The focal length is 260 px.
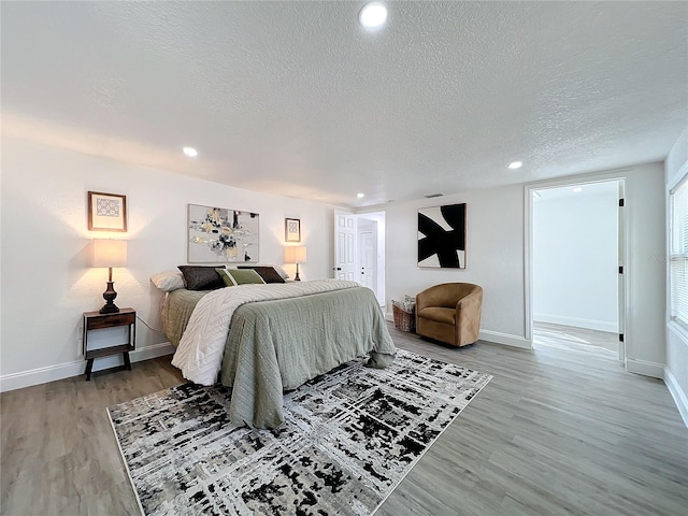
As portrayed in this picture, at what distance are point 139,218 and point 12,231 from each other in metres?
0.98

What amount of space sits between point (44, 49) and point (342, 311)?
2.59 meters

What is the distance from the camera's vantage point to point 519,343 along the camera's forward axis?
371 centimetres

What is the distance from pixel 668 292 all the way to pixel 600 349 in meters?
1.26

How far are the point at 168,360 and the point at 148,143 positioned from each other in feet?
8.11

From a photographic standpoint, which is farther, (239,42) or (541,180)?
(541,180)

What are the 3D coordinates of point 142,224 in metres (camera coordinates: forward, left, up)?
(3.21, 2.47, 0.41)

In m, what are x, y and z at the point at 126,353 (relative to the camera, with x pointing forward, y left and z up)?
(2.85, 2.36, -1.03)

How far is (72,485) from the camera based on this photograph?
1.39 m

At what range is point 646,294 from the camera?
2895 mm

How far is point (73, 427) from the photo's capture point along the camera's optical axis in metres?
1.88

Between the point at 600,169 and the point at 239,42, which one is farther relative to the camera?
the point at 600,169

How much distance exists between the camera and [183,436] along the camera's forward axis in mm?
1782

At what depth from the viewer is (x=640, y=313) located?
2.92 meters

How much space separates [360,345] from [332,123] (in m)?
2.14

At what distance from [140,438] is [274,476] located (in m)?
1.03

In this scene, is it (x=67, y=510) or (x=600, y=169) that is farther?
(x=600, y=169)

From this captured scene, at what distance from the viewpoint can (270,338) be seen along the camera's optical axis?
6.35 feet

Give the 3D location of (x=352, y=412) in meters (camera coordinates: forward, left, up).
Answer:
(2.09, -0.06, -1.23)

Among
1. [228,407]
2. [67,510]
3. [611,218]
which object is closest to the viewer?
[67,510]

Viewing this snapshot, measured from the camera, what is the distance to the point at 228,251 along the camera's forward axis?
3947 mm

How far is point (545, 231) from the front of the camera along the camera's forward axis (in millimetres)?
5055

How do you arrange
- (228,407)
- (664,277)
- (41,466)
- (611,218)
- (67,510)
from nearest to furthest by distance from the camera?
(67,510) → (41,466) → (228,407) → (664,277) → (611,218)
